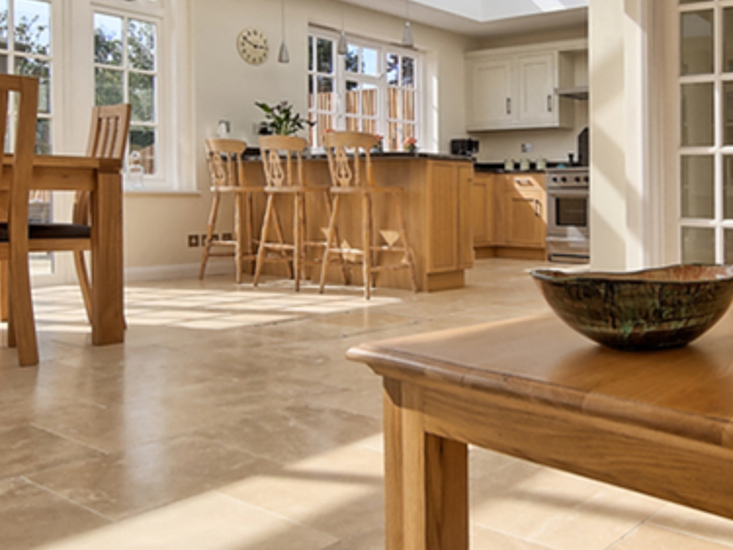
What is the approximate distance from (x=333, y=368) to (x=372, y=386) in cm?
32

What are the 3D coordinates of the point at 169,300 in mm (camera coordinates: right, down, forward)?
(-1071, 110, 5220)

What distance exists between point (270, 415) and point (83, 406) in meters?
0.57

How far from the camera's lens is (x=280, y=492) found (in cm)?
195

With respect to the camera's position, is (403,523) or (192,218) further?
(192,218)

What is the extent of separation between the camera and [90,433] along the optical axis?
96.1 inches

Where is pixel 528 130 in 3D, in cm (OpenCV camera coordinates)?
(168, -149, 852)

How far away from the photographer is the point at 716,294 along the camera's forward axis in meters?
0.93

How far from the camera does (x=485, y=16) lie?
25.9 ft

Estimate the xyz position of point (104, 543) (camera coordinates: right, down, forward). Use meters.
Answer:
(-0.45, 0.47, 1.74)

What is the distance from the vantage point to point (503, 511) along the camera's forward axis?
179 centimetres

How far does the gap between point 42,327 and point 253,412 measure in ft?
6.56

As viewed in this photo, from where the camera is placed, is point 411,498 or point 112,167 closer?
point 411,498

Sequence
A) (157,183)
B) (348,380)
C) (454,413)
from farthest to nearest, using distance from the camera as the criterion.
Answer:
(157,183) → (348,380) → (454,413)

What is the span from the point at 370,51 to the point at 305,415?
19.9ft

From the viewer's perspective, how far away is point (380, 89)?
816 cm

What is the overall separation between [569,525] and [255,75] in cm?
584

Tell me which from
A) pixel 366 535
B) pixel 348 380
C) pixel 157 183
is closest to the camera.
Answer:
pixel 366 535

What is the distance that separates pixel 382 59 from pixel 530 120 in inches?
62.9

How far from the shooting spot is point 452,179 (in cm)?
556

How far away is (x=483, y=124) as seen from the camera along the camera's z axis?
876cm

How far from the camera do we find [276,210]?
247 inches

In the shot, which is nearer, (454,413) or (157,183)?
(454,413)
